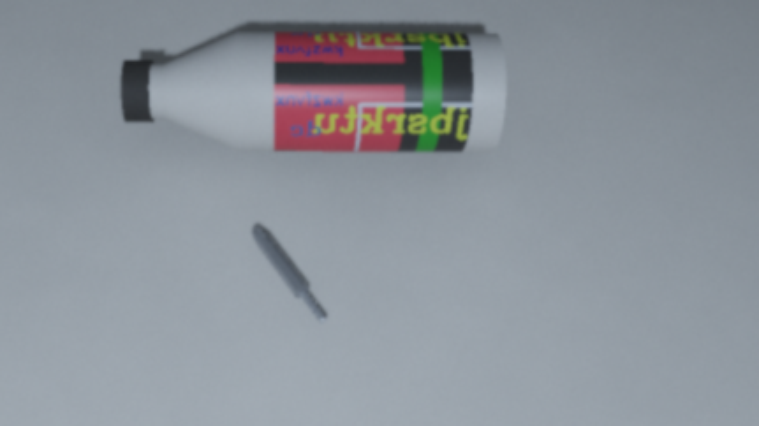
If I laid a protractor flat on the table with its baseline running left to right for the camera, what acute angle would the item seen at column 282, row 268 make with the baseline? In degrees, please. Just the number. 56
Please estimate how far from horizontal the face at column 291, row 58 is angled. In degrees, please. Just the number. 16
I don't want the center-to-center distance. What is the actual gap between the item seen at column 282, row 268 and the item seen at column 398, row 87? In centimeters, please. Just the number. 4.1
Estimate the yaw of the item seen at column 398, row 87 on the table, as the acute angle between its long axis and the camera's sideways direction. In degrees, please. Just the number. 4
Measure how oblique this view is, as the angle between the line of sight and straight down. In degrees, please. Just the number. 42
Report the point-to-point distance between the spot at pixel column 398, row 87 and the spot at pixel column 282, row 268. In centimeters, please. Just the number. 9.9
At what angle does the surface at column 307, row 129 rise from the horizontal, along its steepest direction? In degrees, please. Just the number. 86
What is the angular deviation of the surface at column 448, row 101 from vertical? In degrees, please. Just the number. 34
